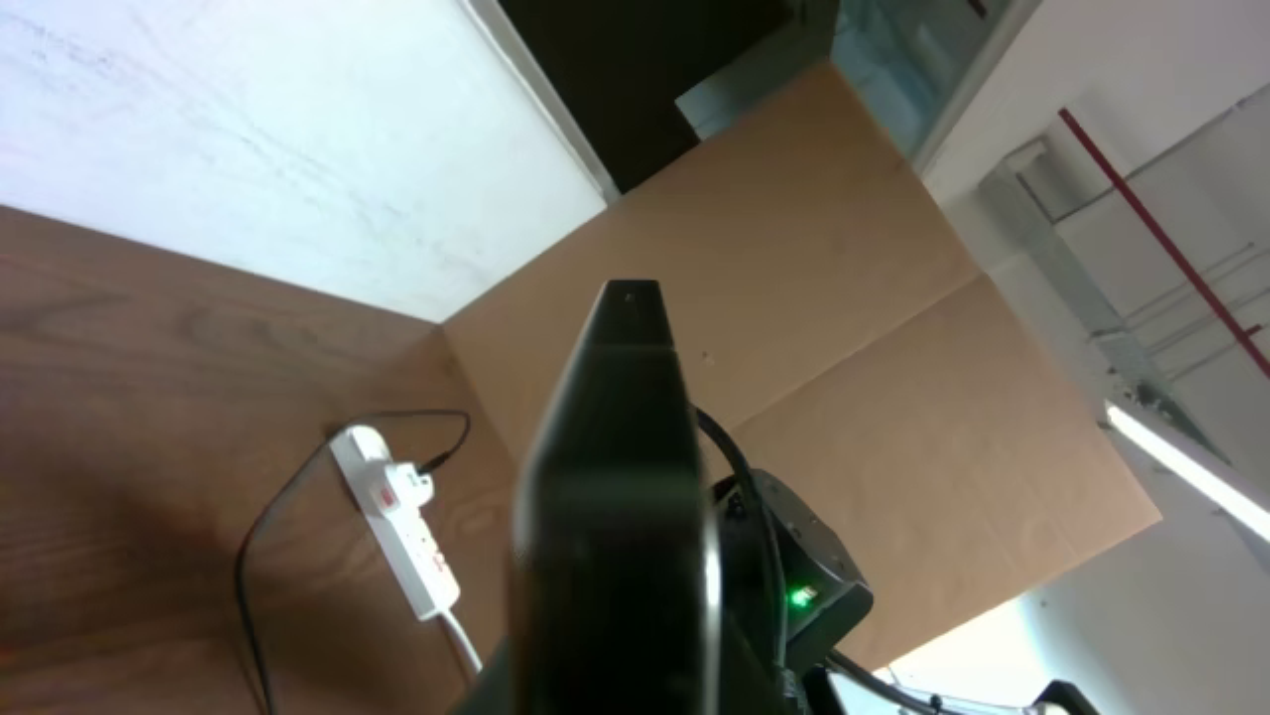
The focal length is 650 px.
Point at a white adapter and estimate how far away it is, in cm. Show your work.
Position in the image: (389, 487)
Opposite edges: (359, 425), (453, 604)
Apparent size = √((453 − 359)² + (604 − 425)²) = 202 px
Real size ≈ 20.7 cm
Distance = focal length × real size ÷ apparent size = 650 × 20.7 ÷ 202 = 66.6 cm
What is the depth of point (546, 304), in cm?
108.0
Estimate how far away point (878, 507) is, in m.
0.95
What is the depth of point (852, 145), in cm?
101.2
